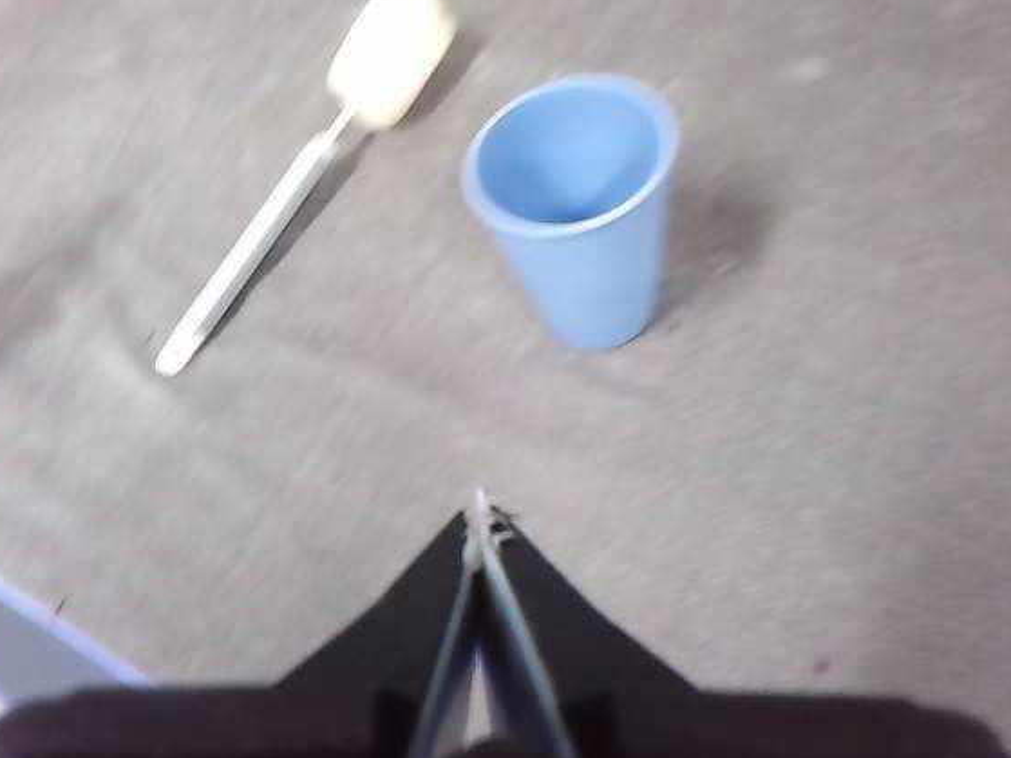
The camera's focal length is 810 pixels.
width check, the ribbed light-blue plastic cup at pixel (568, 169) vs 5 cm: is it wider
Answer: Yes.
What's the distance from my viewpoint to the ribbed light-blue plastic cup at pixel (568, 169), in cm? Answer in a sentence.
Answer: The depth of the ribbed light-blue plastic cup at pixel (568, 169) is 36.8 cm.
